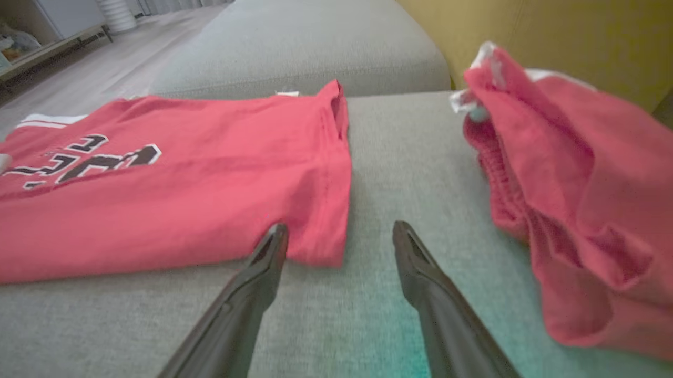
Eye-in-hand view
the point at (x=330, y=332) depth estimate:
106 millimetres
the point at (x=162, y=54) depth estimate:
1705 millimetres
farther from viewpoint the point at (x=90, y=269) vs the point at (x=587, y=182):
The point at (x=90, y=269)
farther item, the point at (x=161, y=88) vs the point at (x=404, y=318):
The point at (x=161, y=88)
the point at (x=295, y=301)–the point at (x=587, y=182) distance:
123 millimetres
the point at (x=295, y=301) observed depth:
116 millimetres
